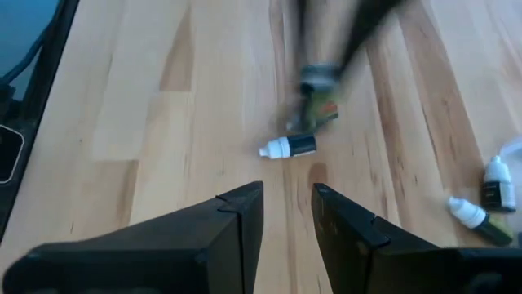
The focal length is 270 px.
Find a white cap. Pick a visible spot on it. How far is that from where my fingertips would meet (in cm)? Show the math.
Where the fingertips would meet: at (292, 193), depth ≈ 10.9 cm
White cap: at (466, 211), depth ≈ 20.5 cm
Forward = object depth - fingertip depth = 20.5 - 10.9 = 9.6 cm
Right of the fingertips ≈ 14.5 cm
Down from the fingertips ≈ 3.1 cm
Straight-line distance = √(forward² + right² + down²) = √(9.6² + 14.5² + 3.1²) = 17.7 cm
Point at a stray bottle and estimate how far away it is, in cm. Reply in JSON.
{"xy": [497, 195], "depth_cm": 21.1}
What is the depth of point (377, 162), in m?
0.23
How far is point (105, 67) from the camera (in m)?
0.26
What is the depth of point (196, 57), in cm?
26.7
